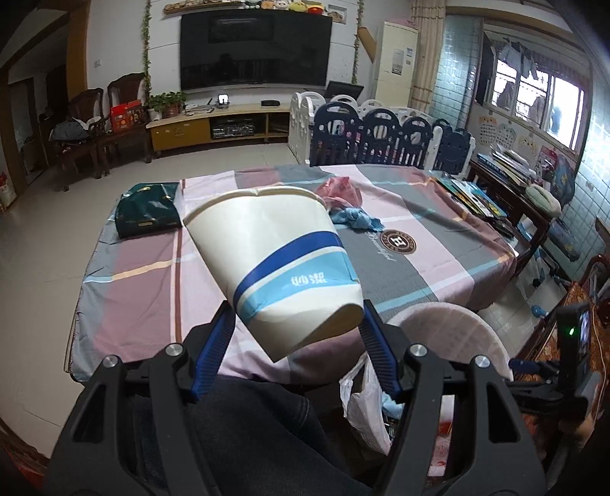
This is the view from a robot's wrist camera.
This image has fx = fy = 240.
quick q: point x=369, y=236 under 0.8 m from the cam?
Yes.
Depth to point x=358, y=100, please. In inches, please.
Approximately 100.1 in.
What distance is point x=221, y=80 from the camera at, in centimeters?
Approximately 201.3 cm.
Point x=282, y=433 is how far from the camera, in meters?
Approximately 0.180 m.
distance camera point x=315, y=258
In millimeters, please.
Approximately 97 mm.
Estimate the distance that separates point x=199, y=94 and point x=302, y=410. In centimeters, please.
Approximately 283.7 cm.
